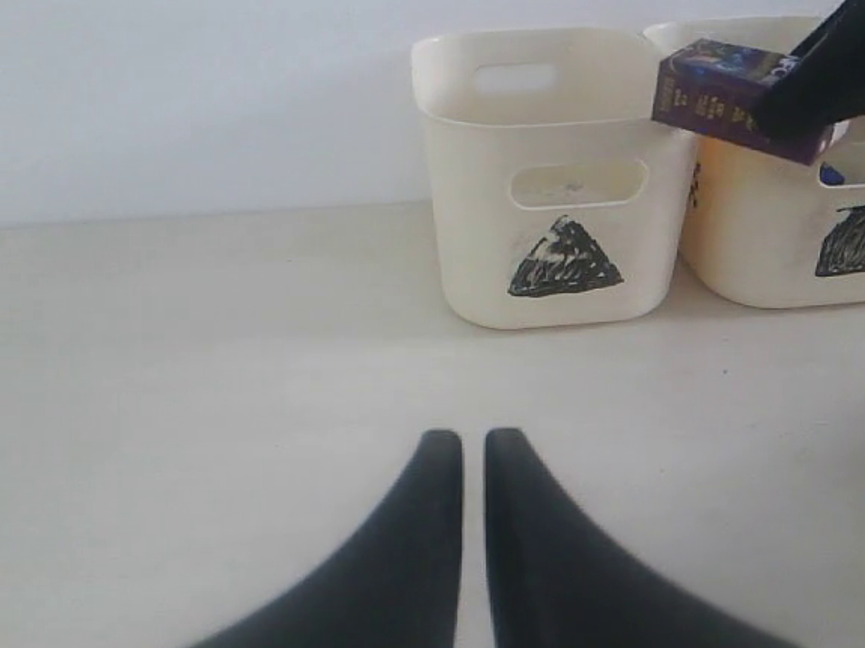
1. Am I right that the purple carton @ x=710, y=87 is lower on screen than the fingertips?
No.
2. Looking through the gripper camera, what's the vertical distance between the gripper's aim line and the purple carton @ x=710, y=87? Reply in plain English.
About 4.6 centimetres up.
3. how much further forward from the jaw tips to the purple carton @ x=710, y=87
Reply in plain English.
It's 28.1 centimetres.
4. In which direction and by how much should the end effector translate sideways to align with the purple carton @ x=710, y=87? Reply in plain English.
Approximately 11.4 centimetres right.
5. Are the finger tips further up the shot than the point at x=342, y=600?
Yes.
